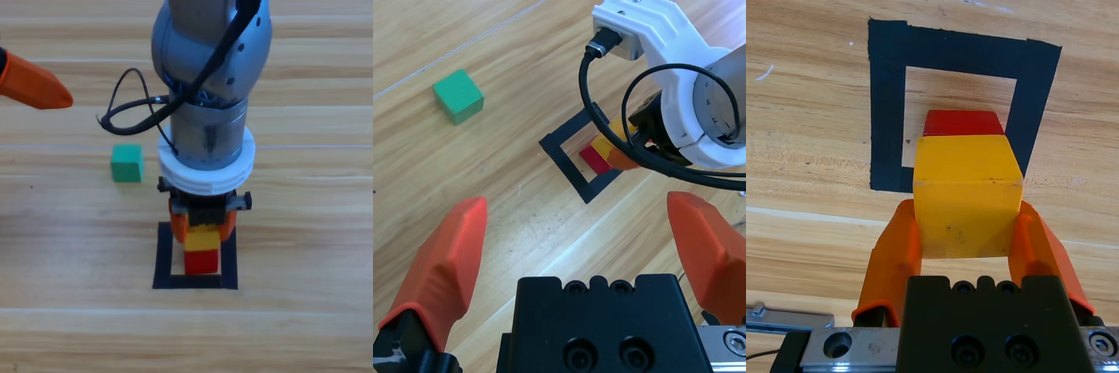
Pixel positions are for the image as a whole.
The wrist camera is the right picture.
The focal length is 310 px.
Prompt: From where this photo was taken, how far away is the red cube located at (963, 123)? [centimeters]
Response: 16.0

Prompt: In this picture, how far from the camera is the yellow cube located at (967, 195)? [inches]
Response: 4.6

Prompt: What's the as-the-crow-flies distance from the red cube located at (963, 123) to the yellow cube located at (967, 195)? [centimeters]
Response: 5.6

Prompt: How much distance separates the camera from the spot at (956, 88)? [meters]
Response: 0.174

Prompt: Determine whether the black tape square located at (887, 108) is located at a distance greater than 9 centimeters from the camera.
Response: yep

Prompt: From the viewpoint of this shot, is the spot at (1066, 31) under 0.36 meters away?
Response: yep

